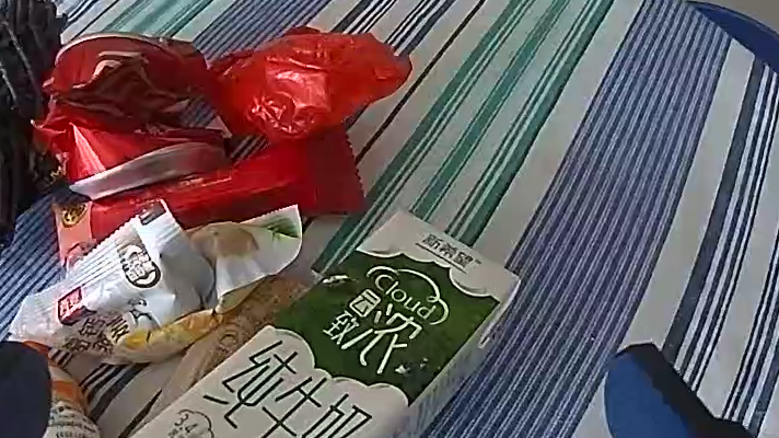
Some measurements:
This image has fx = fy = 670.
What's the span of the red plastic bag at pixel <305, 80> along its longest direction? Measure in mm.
68
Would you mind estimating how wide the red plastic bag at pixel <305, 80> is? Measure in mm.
39
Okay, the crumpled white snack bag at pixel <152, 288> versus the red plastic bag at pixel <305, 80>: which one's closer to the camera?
crumpled white snack bag
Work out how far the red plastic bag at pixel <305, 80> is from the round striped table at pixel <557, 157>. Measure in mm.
111
